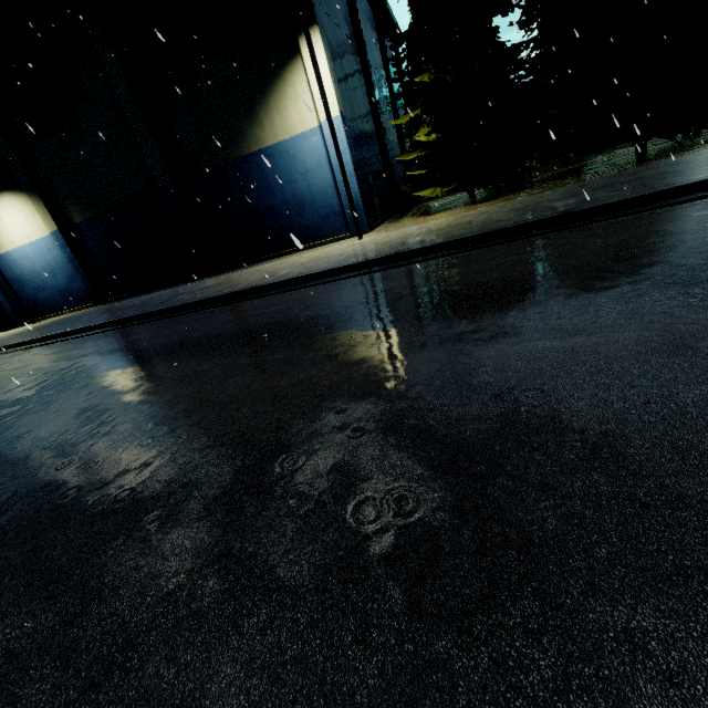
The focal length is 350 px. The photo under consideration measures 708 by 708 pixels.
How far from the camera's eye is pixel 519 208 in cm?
1019

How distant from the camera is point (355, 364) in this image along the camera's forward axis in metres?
4.32

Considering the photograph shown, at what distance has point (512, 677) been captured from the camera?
135cm

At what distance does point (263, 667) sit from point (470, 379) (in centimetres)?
255

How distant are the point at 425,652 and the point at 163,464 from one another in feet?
9.64

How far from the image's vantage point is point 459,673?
1.41 metres

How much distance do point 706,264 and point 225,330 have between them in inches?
312

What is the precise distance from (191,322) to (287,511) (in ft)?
28.2

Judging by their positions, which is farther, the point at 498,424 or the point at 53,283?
the point at 53,283

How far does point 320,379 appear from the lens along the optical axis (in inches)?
165

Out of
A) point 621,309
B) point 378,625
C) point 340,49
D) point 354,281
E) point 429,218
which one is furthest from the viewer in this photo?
point 340,49

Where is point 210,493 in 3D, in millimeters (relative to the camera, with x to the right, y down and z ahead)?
(-1155, 1128, 2854)

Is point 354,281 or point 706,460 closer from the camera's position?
point 706,460

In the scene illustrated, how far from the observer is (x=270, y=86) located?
16.5 meters

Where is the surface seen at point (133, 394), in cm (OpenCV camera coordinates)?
(-351, 64, 563)

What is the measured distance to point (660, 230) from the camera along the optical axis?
5695 millimetres

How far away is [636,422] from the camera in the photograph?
7.57 feet

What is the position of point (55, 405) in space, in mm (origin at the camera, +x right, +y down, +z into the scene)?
(-5270, 909, 6258)

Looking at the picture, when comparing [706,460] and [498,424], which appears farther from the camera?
[498,424]

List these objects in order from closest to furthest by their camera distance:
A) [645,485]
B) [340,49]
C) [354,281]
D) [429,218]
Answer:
[645,485] → [354,281] → [429,218] → [340,49]

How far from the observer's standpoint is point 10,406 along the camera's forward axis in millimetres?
7047

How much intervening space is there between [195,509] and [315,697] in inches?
65.9

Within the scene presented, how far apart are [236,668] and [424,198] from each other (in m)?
36.5
